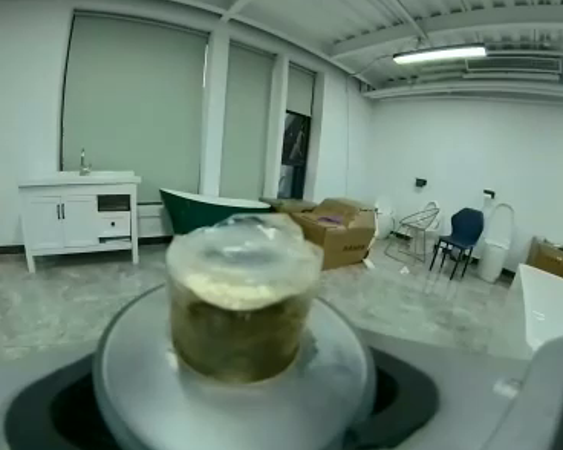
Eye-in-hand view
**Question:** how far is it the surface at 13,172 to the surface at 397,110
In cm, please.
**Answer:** Roughly 553.4 centimeters.

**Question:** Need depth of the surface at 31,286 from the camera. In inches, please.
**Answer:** Roughly 39.6 inches.

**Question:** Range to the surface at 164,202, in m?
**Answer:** Roughly 1.924 meters.

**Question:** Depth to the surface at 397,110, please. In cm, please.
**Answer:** Roughly 394.1 centimeters.

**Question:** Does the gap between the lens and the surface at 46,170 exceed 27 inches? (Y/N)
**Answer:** Y.

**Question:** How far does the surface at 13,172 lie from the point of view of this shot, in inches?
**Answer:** Roughly 46.2 inches.

